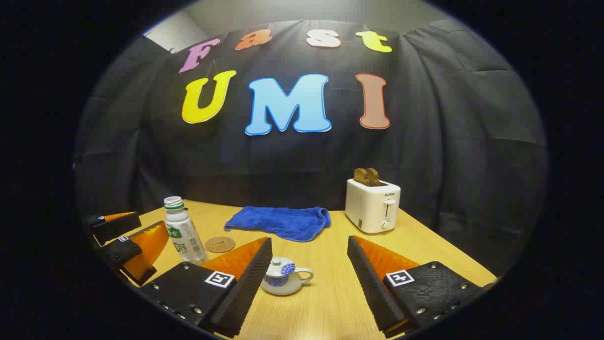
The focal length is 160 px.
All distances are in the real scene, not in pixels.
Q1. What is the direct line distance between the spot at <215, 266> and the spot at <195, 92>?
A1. 91.6cm

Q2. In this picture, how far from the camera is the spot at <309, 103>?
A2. 63.4cm

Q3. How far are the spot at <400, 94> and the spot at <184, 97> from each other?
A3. 115.8cm

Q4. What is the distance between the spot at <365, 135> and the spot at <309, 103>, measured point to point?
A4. 28.7cm

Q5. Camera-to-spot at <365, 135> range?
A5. 65.0cm

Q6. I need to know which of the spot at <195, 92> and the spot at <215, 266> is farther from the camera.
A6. the spot at <195, 92>

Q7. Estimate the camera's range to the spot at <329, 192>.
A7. 68.2cm

